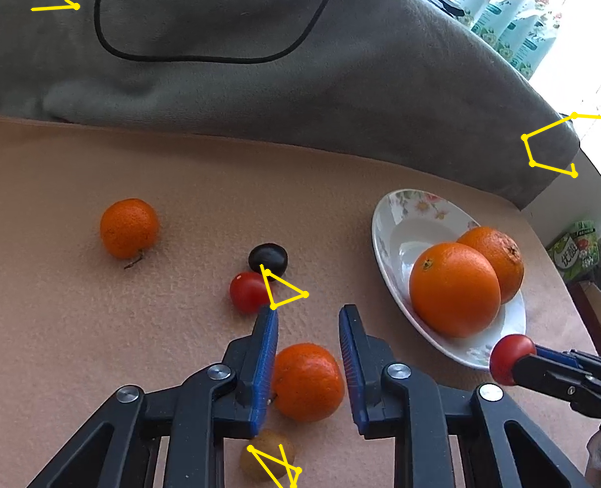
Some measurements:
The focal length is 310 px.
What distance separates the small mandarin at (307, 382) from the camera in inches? Around 5.0 inches.
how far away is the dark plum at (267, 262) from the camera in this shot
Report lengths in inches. 7.3 inches from the camera.
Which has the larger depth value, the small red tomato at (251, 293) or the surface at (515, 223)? My answer is the surface at (515, 223).
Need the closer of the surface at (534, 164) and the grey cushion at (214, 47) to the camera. The grey cushion at (214, 47) is in front.
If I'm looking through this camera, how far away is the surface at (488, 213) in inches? Its depth is about 14.8 inches.
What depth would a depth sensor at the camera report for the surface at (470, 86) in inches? Looks like 9.6 inches.
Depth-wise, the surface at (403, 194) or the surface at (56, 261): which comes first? The closer one is the surface at (56, 261).
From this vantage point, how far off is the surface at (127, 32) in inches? Approximately 6.0 inches.
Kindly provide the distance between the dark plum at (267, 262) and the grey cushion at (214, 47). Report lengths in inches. Approximately 6.4 inches.
